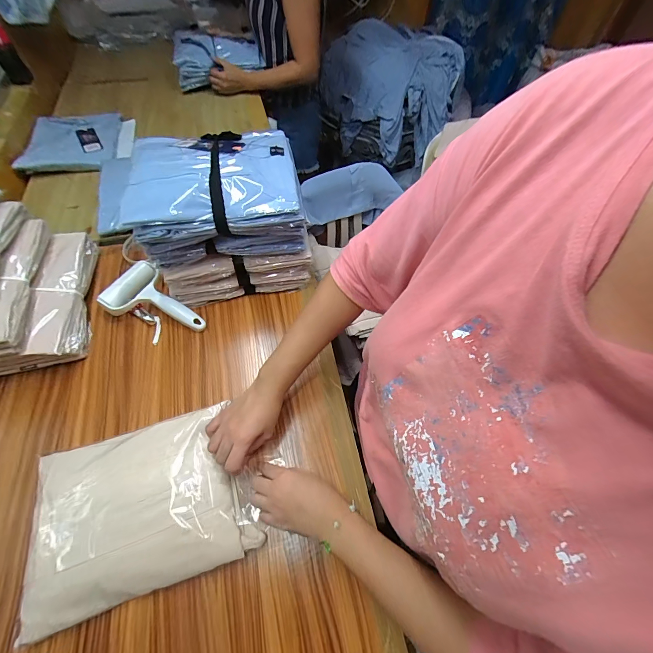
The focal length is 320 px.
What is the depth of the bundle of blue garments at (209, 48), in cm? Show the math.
Endpoints: (173, 63), (264, 63)
True size ≈ 28.0 cm
Size in the image = 264 - 173 = 91 px
Depth = focal length · true size / size in the image = 320 · 28.0 / 91 = 98.5 cm
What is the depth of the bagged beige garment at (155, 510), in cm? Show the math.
Endpoints: (19, 613), (265, 534)
True size ≈ 34.6 cm
Size in the image = √((265 - 19)² + (613 - 534)²) = 258 px
Depth = focal length · true size / size in the image = 320 · 34.6 / 258 = 42.9 cm
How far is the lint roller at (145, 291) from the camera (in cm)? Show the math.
Endpoints: (137, 261), (200, 332)
True size ≈ 17.2 cm
Size in the image = √((200 - 137)² + (332 - 261)²) = 95 px
Depth = focal length · true size / size in the image = 320 · 17.2 / 95 = 57.9 cm
